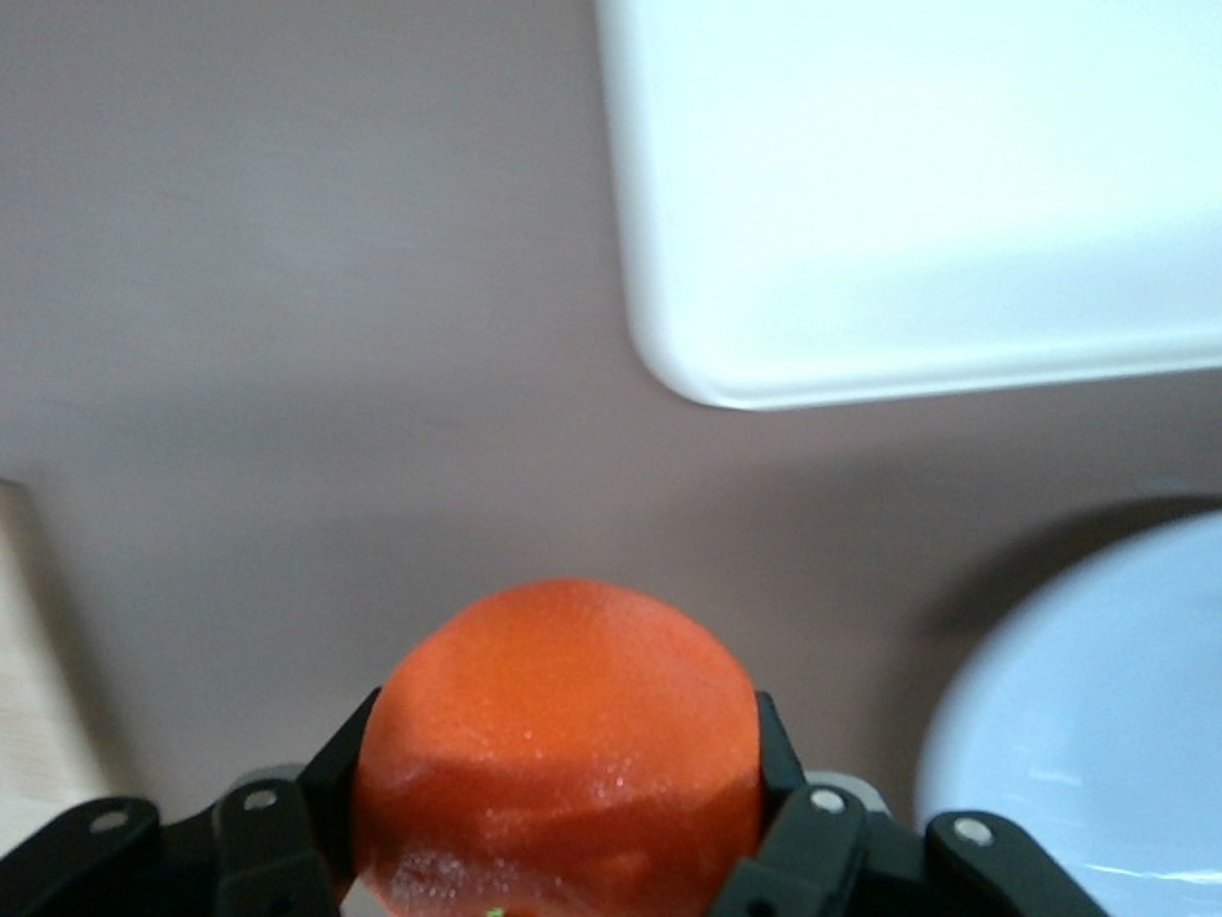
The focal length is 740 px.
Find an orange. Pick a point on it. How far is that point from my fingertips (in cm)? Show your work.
Where the fingertips would meet: pixel (570, 746), depth: about 16.4 cm
Orange: pixel (558, 765), depth: about 10.9 cm
Forward = object depth - fingertip depth = 10.9 - 16.4 = -5.5 cm
Right of the fingertips: about 0.2 cm
Down from the fingertips: about -1.8 cm
Distance = sqrt(forward^2 + right^2 + down^2) = sqrt((-5.5)^2 + 0.2^2 + (-1.8)^2) = 5.8 cm
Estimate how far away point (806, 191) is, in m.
0.25
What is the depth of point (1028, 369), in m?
0.26
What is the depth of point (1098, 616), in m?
0.26
